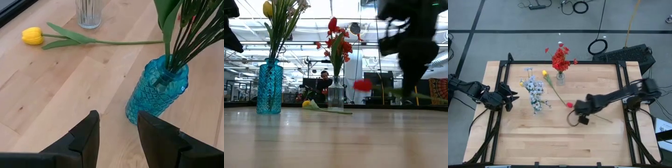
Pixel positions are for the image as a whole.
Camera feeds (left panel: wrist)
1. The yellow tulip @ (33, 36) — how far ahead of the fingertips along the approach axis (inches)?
10.2
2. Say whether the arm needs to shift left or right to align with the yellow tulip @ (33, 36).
left
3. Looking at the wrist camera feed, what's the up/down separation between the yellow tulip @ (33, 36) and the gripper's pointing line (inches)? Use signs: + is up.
2.0
